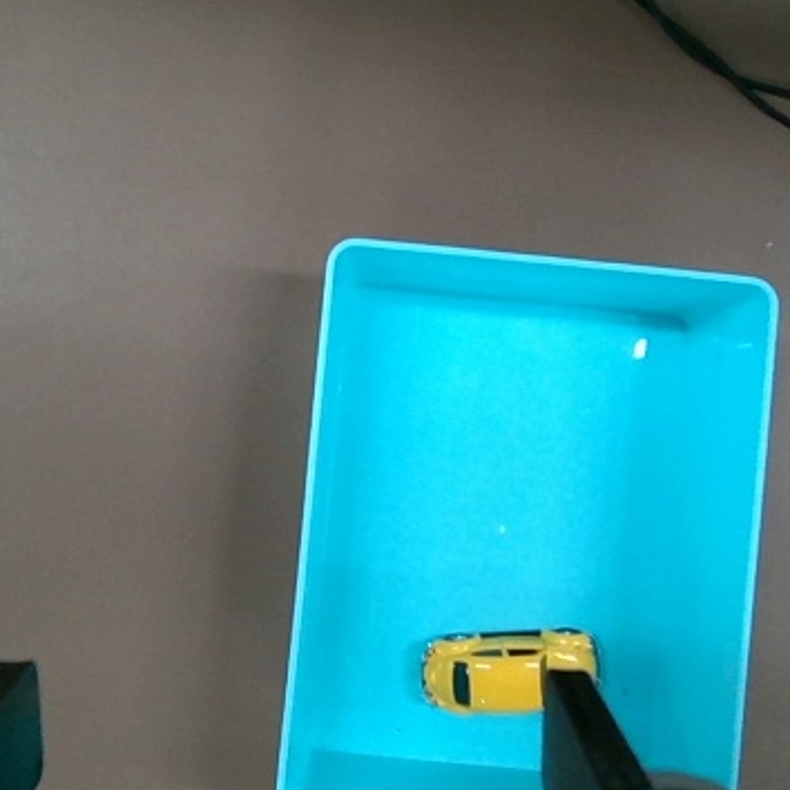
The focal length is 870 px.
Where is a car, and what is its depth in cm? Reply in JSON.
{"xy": [492, 670], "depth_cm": 51.4}
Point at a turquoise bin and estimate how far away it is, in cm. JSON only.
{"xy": [541, 427], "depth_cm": 55.5}
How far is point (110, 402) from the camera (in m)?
0.555
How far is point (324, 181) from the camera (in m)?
0.561
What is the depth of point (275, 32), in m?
0.564
